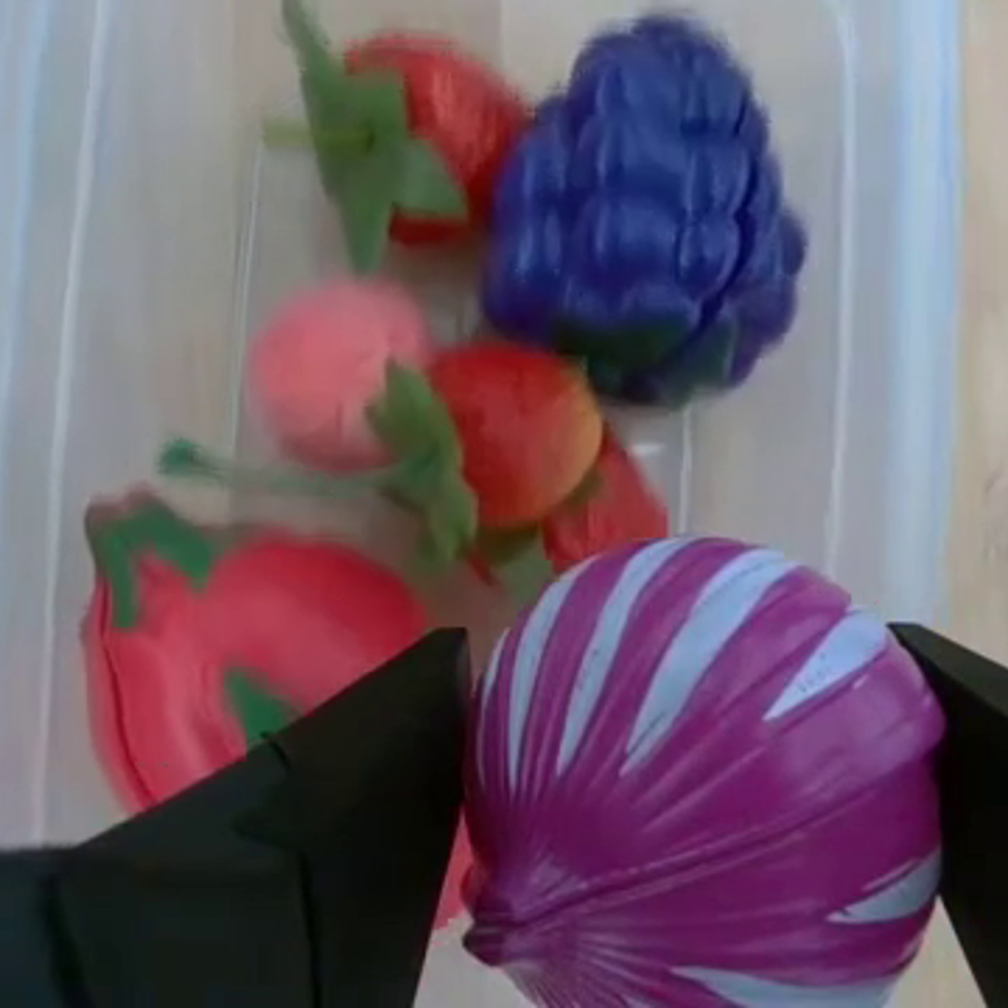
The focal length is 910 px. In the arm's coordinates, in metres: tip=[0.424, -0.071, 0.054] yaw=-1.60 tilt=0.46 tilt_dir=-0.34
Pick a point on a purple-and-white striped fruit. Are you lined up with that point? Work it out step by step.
Purple-and-white striped fruit: pixel (709, 723)
Going straight down, the gripper lands at: (674, 666)
Error right in the picture ≈ -0.004 m
Error up in the picture ≈ -0.003 m
Picture right, in the arm's axes = (cos(yaw), sin(yaw)) = (cos(-1.60), sin(-1.60)) = (-0.029, -1.000)
Picture up, in the arm's axes = (-sin(yaw), cos(yaw)) = (1.000, -0.029)
Move = error right * picture right + error up * picture up = -0.004 * (-0.029, -1.000) + (-0.003) * (1.000, -0.029) = (-0.003, 0.004) m
New position = tip + move = (0.424, -0.071) + (-0.003, 0.004) = (0.421, -0.067) m
Distance to move = sqrt((-0.003)^2 + 0.004^2) = 0.005 m
Lined up (within 0.02 m)? 0.005 < 0.02, so yes
